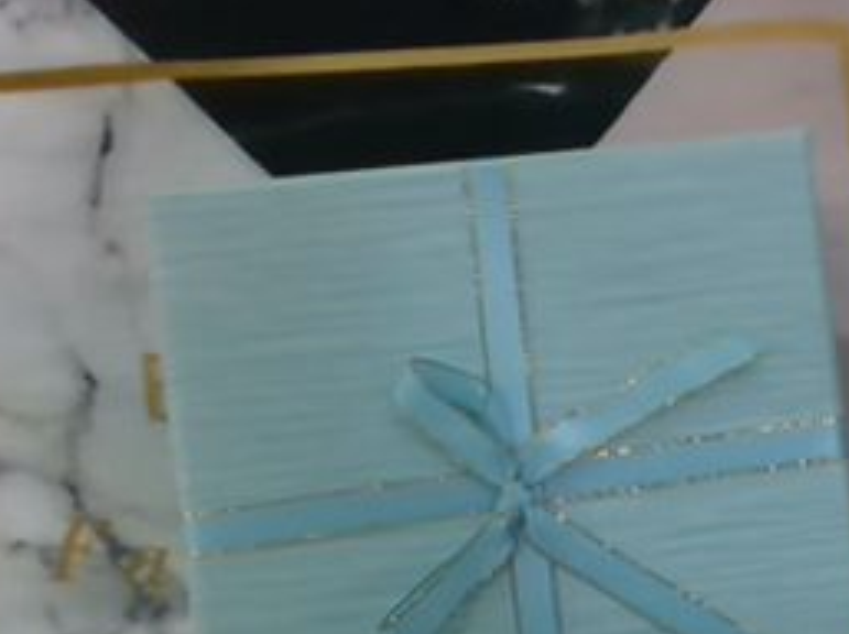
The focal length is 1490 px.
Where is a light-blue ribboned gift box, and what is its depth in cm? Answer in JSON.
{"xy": [503, 361], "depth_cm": 33.7}
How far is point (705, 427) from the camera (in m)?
0.340
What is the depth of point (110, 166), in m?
0.398
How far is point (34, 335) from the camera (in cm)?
39.5
